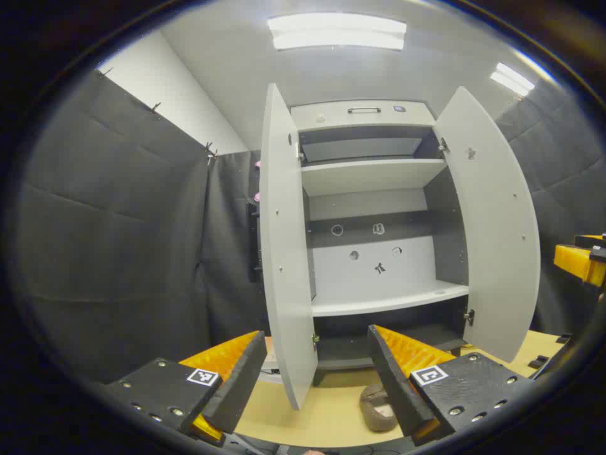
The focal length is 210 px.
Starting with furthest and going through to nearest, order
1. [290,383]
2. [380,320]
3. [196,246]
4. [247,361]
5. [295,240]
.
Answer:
[196,246] > [380,320] > [295,240] > [290,383] > [247,361]

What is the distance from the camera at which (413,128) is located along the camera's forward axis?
0.588 meters

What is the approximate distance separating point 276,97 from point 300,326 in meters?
0.589

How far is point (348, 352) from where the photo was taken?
51.3 cm

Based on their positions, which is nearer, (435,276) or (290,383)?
(290,383)

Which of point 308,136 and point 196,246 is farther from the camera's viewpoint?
point 196,246

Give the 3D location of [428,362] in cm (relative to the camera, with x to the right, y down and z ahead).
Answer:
(7.4, 9.1, 7.6)

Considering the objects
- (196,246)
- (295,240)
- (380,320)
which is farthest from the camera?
(196,246)

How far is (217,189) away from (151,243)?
23.35 inches

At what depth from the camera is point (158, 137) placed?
32.99 inches

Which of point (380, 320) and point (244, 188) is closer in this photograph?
point (380, 320)

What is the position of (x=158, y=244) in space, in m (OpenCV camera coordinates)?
(-0.746, 0.096, 0.844)

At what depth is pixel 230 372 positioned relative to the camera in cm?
8.4

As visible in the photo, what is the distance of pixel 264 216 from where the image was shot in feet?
0.971

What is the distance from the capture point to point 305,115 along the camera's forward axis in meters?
0.645

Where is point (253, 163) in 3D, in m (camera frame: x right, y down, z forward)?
(-0.338, -0.491, 1.271)

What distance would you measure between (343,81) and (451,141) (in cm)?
194.0

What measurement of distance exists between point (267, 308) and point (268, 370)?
0.541 meters

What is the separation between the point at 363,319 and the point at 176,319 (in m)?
0.936

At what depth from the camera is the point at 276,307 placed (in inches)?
10.42

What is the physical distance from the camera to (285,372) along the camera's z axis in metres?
0.247

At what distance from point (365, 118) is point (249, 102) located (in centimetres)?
208.6

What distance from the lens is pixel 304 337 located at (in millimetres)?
385
